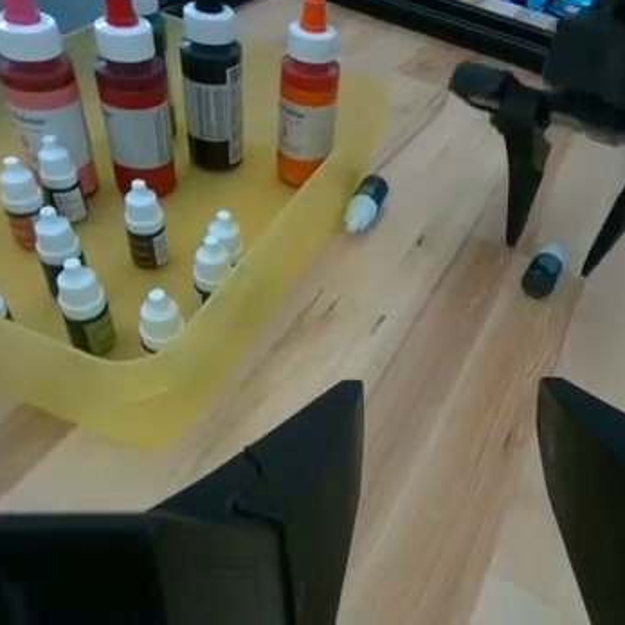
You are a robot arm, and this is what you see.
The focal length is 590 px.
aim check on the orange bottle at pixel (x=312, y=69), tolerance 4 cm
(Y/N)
N.
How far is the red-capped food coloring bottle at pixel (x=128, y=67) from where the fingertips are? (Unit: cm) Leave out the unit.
27.5
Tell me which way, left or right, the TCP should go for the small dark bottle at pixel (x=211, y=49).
left
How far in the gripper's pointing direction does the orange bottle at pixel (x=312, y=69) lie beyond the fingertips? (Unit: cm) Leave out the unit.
25.6
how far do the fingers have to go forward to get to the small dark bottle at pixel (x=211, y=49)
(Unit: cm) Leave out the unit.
25.7
